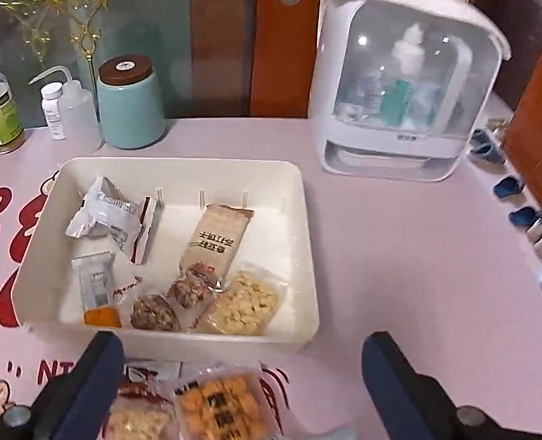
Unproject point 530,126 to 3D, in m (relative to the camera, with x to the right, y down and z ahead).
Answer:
(1.456, -0.526, 1.794)

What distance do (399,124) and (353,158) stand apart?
0.092 metres

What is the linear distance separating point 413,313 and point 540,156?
1876 mm

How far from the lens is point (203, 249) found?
48.5 cm

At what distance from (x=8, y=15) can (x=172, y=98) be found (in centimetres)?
36.5

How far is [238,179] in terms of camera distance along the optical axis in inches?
20.17

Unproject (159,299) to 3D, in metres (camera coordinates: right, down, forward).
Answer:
(-0.125, 0.089, 0.421)

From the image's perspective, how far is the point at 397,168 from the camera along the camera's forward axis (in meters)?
0.616

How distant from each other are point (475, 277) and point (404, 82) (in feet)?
0.991

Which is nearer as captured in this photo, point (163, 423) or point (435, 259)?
point (163, 423)

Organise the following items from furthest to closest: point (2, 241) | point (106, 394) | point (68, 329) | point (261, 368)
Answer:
point (2, 241) > point (261, 368) > point (68, 329) > point (106, 394)

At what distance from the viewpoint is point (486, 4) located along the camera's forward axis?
2433 millimetres

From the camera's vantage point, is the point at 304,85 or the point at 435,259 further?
the point at 304,85

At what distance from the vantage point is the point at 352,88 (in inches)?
20.09

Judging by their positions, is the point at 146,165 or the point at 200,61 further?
the point at 200,61

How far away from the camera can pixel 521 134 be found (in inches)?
73.50

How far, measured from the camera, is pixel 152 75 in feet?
1.839

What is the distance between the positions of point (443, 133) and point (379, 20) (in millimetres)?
196

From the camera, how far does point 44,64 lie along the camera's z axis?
60.3cm

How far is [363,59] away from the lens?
0.485 metres

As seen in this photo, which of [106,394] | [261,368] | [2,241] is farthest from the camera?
[2,241]

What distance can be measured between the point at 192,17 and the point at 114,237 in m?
0.399

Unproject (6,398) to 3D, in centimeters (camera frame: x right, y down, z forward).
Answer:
(-29.7, 20.2, 33.3)
